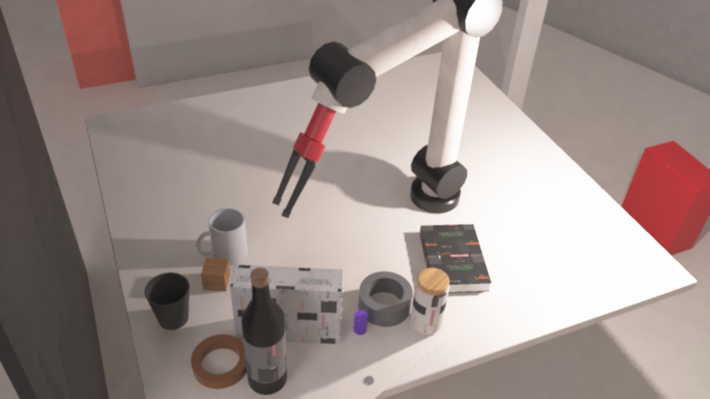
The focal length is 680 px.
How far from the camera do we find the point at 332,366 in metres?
1.350

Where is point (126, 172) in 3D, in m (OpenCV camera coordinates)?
(-0.595, -0.071, 1.771)

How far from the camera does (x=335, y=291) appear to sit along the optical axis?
128.3cm

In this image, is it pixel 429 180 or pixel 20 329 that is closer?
pixel 20 329

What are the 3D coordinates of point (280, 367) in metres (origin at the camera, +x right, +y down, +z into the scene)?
(-0.139, 0.312, 1.260)

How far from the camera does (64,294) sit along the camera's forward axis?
1.527 meters

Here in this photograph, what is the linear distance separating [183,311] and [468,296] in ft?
2.008

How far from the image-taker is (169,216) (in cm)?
165.4

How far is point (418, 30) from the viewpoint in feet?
4.450

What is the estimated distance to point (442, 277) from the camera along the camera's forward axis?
1354 mm

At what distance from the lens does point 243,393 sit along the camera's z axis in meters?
1.298

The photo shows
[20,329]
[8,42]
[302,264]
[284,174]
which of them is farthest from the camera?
[8,42]

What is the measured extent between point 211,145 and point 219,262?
494 mm

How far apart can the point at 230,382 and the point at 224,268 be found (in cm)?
26.5

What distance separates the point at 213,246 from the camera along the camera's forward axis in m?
1.522

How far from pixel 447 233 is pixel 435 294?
0.301 meters

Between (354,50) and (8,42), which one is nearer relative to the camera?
(354,50)
